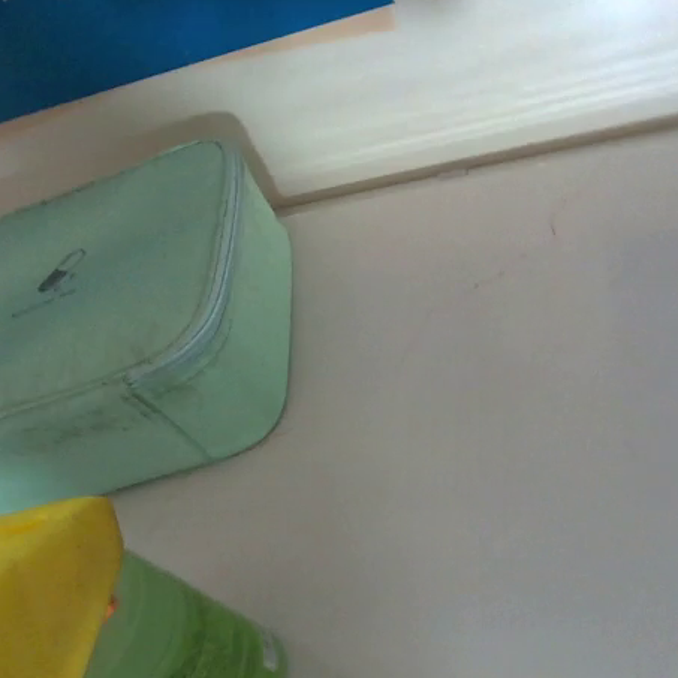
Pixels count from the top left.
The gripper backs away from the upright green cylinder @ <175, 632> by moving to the right.
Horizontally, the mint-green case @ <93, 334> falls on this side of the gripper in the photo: left
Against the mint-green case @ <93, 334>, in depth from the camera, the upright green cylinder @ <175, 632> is closer.
